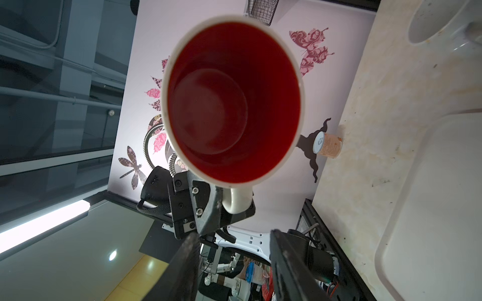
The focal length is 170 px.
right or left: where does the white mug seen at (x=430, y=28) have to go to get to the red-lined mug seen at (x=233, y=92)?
Left.
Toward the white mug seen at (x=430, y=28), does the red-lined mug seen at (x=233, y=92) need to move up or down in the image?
Up.
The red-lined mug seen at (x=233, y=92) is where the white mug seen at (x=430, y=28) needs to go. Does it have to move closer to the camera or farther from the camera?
Closer.
